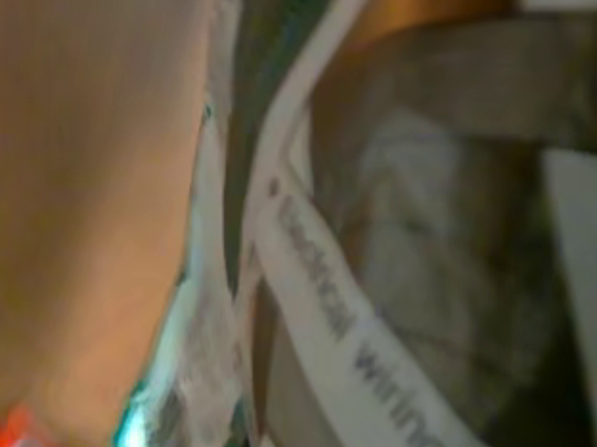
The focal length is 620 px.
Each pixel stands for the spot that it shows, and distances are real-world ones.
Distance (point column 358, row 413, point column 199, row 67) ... 0.351 m.
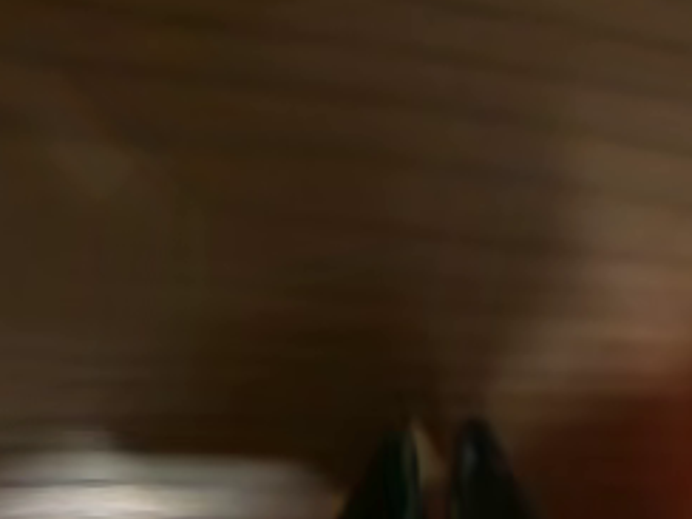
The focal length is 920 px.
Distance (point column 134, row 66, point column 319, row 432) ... 0.043 m.
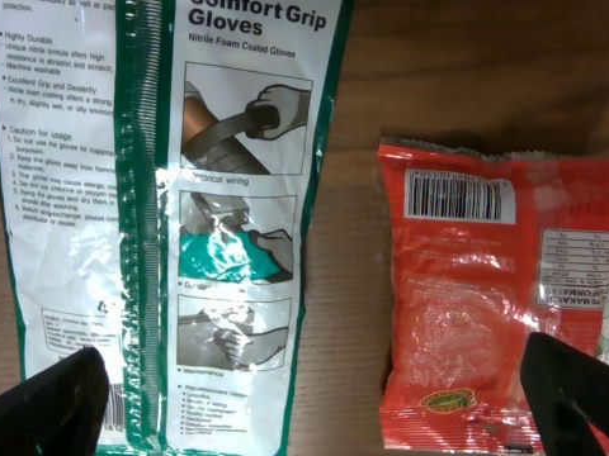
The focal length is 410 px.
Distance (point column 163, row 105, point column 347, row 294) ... 0.124 m.
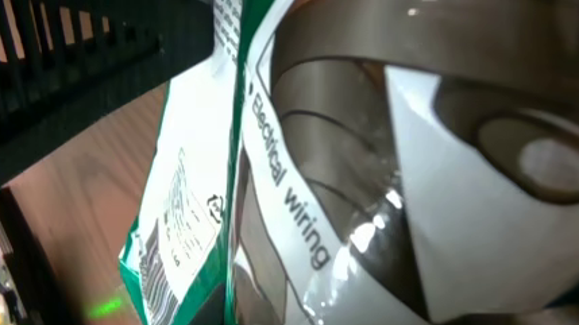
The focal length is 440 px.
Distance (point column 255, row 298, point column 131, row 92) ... 0.066 m.
